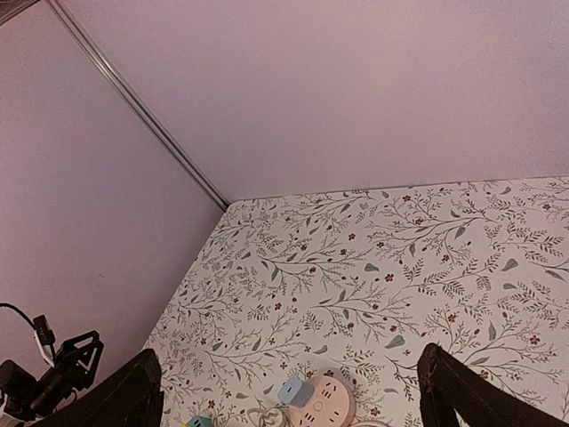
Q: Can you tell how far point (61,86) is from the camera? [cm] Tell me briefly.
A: From the viewpoint of this photo, point (61,86) is 63 cm away.
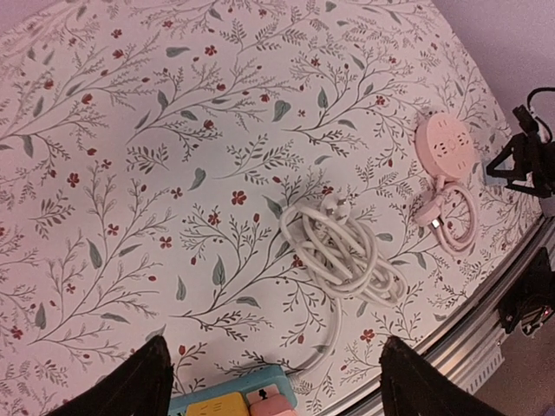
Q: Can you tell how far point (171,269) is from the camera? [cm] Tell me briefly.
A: From the viewpoint of this photo, point (171,269) is 30 cm away.
